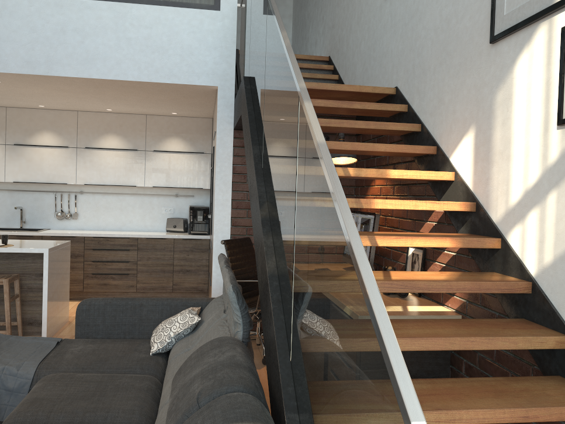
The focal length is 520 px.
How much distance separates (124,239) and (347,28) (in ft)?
12.1

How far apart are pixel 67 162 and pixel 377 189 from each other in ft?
13.9

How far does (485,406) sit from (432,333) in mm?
347

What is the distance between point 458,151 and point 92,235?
4.85 meters

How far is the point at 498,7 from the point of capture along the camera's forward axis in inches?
104

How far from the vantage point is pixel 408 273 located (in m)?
2.46

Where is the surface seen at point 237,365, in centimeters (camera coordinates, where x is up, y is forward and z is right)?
(-56, 191, -17)

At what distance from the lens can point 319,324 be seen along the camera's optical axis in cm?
139

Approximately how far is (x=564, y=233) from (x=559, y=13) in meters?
0.93

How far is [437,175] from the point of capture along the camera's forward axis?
3040 millimetres

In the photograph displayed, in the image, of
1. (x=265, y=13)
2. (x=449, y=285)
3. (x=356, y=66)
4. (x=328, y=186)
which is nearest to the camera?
(x=328, y=186)

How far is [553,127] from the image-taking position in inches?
87.6

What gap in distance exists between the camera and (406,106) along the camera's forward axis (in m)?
3.78

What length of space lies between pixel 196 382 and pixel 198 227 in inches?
196

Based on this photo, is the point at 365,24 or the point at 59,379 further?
the point at 365,24

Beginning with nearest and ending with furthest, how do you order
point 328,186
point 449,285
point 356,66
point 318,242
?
point 328,186 < point 318,242 < point 449,285 < point 356,66

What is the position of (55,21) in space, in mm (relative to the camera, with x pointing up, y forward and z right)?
(1696, 4601, -2024)

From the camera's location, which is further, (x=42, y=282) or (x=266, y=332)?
(x=42, y=282)

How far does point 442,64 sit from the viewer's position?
10.7 feet

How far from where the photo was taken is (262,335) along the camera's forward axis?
15.1 ft

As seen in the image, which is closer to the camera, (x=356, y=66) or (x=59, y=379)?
(x=59, y=379)

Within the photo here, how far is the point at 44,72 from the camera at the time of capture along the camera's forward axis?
4.60 meters

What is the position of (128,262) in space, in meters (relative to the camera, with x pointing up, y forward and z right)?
(-0.63, 6.52, -1.94)
